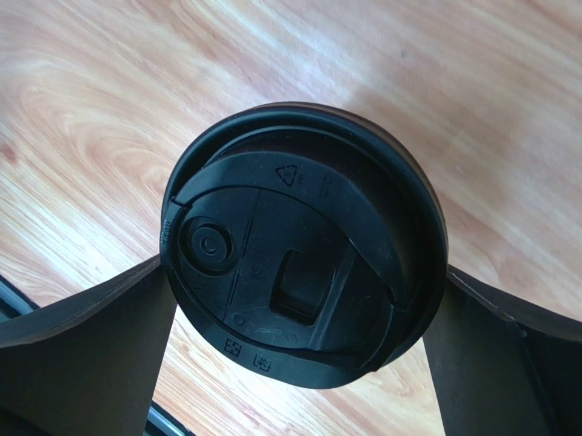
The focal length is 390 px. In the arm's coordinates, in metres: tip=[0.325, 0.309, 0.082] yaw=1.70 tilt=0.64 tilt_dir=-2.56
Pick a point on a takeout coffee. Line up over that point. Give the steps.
Takeout coffee: pixel (304, 244)
Spot straight below the gripper: (293, 261)
Error right in the picture ≈ 0.016 m
Error up in the picture ≈ 0.023 m
Picture right, in the arm's axes = (cos(yaw), sin(yaw)) = (cos(1.70), sin(1.70)) = (-0.129, 0.992)
Picture up, in the arm's axes = (-sin(yaw), cos(yaw)) = (-0.992, -0.129)
Move = error right × picture right + error up × picture up = 0.016 × (-0.129, 0.992) + 0.023 × (-0.992, -0.129) = (-0.025, 0.013) m
Goal = tip + move = (0.325, 0.309) + (-0.025, 0.013) = (0.300, 0.322) m
Length of the move = √((-0.025)² + 0.013²) = 0.028 m
Already lined up (within 0.02 m)? 0.028 ≥ 0.02, so no
